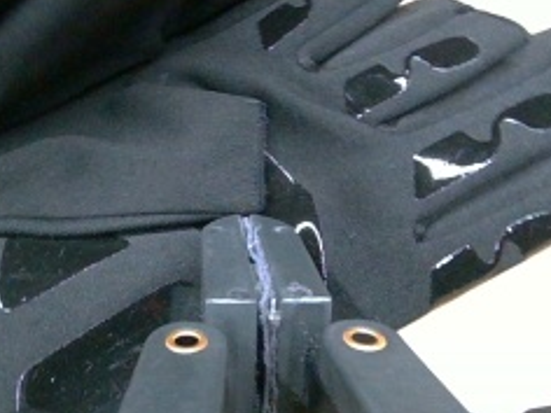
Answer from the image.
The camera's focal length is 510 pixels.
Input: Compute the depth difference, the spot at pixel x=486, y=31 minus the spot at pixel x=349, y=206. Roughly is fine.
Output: 33 millimeters
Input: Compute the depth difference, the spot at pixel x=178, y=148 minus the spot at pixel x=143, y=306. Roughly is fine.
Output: 36 millimeters
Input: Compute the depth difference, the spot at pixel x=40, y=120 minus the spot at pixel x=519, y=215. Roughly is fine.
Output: 35 millimeters
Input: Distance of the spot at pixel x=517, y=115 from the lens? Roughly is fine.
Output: 137 millimeters
